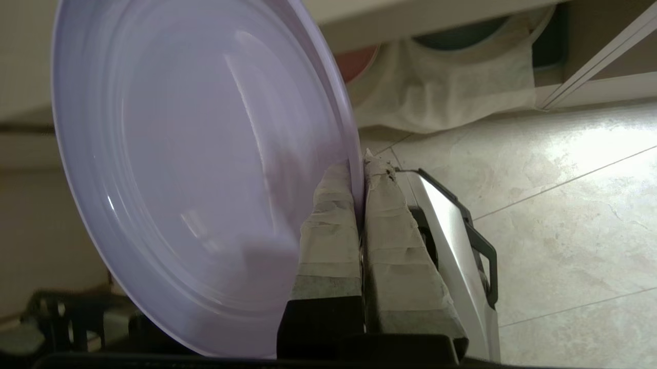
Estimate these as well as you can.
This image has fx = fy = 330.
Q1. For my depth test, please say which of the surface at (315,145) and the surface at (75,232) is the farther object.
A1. The surface at (75,232)

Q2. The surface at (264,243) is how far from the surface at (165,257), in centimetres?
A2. 6.8 cm

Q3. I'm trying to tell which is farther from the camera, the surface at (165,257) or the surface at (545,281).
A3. The surface at (545,281)

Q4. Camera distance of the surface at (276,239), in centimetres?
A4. 18.5 cm

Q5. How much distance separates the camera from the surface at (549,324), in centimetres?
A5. 92.7 cm

